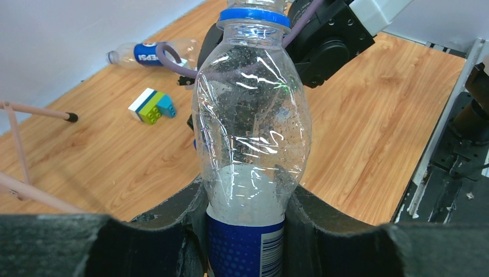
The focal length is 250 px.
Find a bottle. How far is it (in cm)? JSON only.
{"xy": [250, 108], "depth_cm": 9.2}
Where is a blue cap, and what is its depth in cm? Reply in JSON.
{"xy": [234, 12], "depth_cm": 9.4}
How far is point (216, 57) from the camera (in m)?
0.097
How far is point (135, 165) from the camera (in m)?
0.461
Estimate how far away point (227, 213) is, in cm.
9.2
